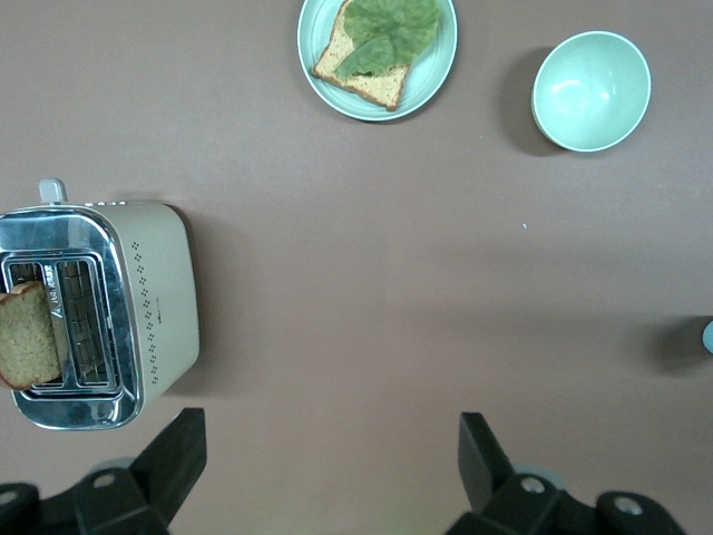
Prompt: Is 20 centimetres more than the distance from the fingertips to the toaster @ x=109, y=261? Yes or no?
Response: No.

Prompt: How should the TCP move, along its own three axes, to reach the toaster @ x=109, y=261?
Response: 24.7 centimetres to the left, then 4.9 centimetres up, then 28.1 centimetres forward.

